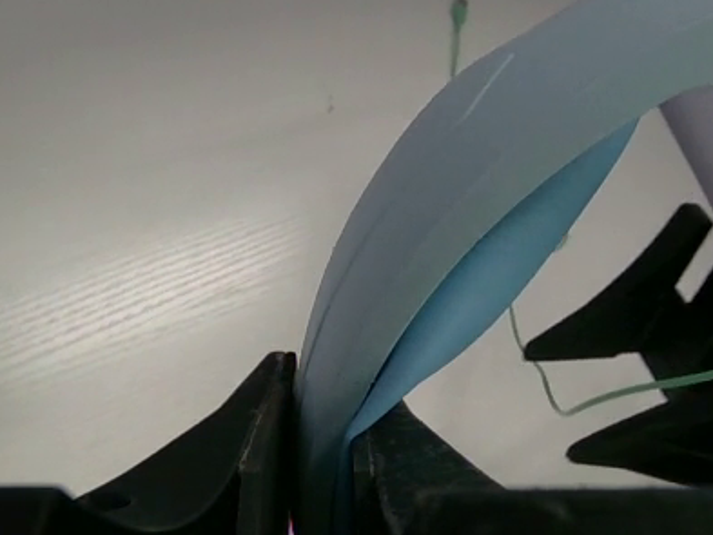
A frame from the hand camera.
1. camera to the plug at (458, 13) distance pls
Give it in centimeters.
74.1cm or so.
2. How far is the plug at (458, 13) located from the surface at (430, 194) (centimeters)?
About 69.7cm, straight-line.
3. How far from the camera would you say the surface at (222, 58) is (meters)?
0.582m or so.
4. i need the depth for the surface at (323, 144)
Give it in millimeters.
602mm.
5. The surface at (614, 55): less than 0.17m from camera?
yes
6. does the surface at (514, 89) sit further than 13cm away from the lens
no
